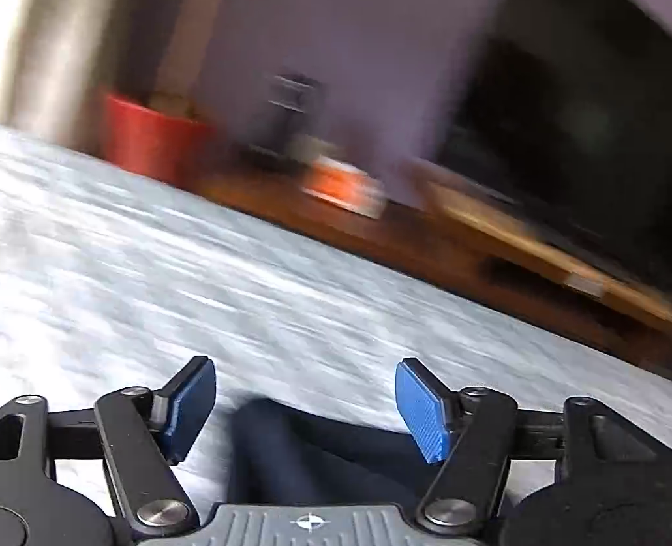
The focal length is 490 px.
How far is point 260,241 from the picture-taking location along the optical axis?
0.514 meters

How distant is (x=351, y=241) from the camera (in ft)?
3.334

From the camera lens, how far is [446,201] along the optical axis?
3.485ft

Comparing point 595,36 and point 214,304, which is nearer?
point 214,304

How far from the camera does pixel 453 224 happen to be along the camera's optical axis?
102.7cm

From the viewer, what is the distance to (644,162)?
1146 millimetres

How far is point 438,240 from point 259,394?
942 mm

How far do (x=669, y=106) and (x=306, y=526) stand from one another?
1459 millimetres

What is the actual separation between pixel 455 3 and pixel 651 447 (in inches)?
51.85

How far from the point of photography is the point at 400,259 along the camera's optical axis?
1.043 m

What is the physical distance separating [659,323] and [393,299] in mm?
1069

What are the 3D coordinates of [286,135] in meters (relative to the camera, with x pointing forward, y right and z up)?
(1.131, -0.116, 0.328)

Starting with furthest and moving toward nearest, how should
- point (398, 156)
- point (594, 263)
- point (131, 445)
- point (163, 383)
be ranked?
point (398, 156) → point (594, 263) → point (163, 383) → point (131, 445)

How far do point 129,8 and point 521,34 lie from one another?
931 millimetres

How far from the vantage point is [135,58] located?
3.567ft

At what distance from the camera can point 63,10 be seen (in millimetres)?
836

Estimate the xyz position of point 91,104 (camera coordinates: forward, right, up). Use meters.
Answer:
(0.988, -0.567, 0.393)

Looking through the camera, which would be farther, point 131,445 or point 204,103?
point 204,103

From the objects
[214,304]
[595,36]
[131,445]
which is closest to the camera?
[131,445]

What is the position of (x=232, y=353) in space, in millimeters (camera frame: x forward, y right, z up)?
(345, -74, -58)

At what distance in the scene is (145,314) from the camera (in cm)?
33.7

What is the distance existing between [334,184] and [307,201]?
0.292 ft
